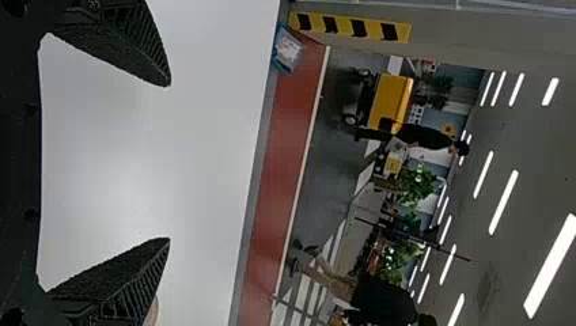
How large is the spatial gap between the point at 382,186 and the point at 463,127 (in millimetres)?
4165

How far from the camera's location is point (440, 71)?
9.986 m

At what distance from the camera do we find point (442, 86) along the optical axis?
1013.2 cm

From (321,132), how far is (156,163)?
3080 mm

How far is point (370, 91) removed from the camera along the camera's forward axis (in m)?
3.939

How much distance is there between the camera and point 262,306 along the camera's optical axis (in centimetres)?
320.4

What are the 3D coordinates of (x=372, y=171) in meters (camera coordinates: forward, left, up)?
(8.062, -2.320, -0.274)

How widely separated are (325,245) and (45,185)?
5227mm

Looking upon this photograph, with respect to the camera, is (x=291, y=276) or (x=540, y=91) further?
(x=540, y=91)

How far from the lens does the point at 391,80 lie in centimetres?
367.2

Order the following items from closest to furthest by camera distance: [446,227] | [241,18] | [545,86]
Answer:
[241,18] < [545,86] < [446,227]

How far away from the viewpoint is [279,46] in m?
1.867

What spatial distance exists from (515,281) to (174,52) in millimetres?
5066

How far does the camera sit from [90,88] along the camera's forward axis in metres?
0.226

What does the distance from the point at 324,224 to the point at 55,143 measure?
15.202 ft

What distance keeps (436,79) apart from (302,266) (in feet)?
29.326

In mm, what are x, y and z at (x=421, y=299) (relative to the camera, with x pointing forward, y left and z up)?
(7985, -3655, -3770)

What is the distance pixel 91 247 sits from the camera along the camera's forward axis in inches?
10.49

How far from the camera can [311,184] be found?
354.3 cm

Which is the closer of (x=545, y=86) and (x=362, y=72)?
(x=362, y=72)

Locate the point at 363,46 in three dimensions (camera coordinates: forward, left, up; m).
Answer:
(2.297, -0.589, 0.901)

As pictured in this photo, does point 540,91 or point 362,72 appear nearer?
point 362,72

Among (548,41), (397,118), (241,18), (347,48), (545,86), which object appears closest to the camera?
(241,18)
